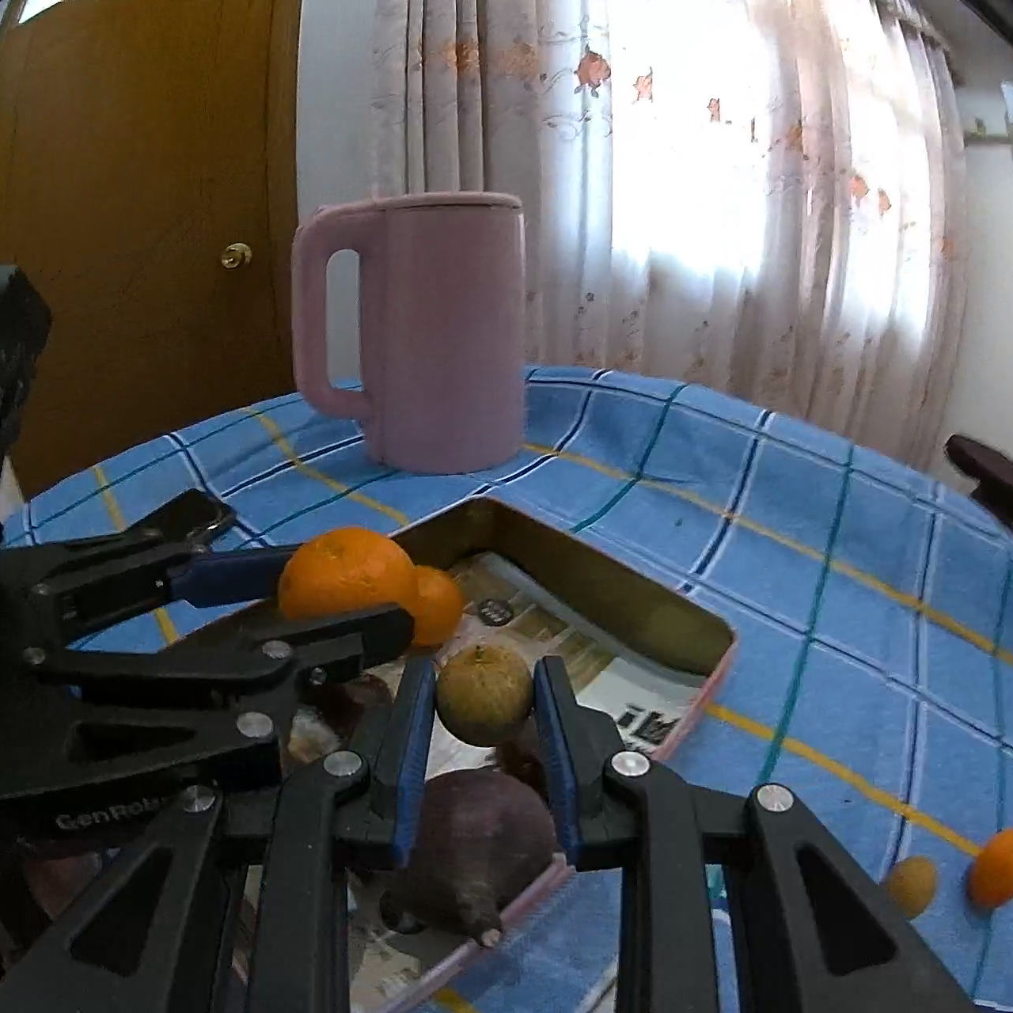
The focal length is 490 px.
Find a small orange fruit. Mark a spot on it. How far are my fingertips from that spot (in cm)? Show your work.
Where the fingertips would meet: pixel (483, 678), depth ≈ 12.9 cm
Small orange fruit: pixel (344, 569), depth ≈ 14.3 cm
Forward = object depth − fingertip depth = 14.3 − 12.9 = 1.4 cm
Right of the fingertips ≈ -4.2 cm
Down from the fingertips ≈ -2.9 cm
Distance = √(forward² + right² + down²) = √(1.4² + (-4.2)² + (-2.9)²) = 5.3 cm
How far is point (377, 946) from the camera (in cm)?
11.2
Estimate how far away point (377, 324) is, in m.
0.328
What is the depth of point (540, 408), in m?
0.438
